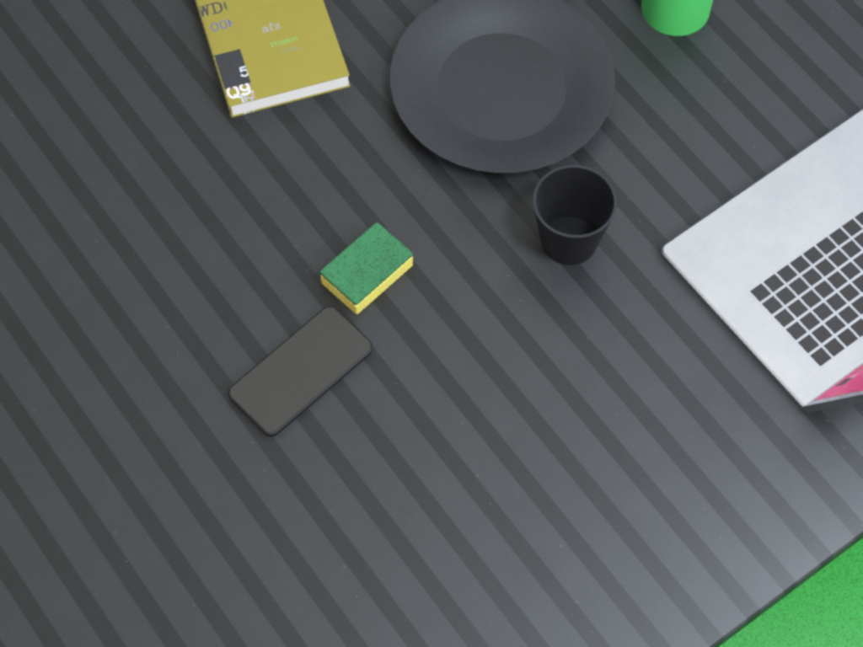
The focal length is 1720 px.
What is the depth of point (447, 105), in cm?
195.3
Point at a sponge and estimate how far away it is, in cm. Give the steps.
Pixel: (367, 268)
Edges: (336, 295), (397, 240)
Size in the image = sqrt((397 - 336)^2 + (295 - 240)^2) = 82 px
True size: about 9.1 cm
Distance = focal length * true size / size in the image = 1720 * 9.1 / 82 = 190.9 cm
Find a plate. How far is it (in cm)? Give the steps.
Pixel: (502, 82)
Edges: (390, 86), (613, 86)
Size in the image = 613 - 390 = 223 px
True size: about 25.3 cm
Distance = focal length * true size / size in the image = 1720 * 25.3 / 223 = 195.1 cm
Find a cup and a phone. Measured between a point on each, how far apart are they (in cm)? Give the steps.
Cup: pixel (573, 212), depth: about 188.3 cm
Phone: pixel (300, 371), depth: about 180.2 cm
Difference in the image plane: about 34.0 cm
Depth difference = 188.3 - 180.2 = 8.1 cm
Straight-line distance = sqrt(difference in the image plane^2 + depth difference^2) = sqrt(34.0^2 + 8.1^2) = 35.0 cm
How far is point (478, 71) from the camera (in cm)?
197.4
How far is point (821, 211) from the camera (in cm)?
188.2
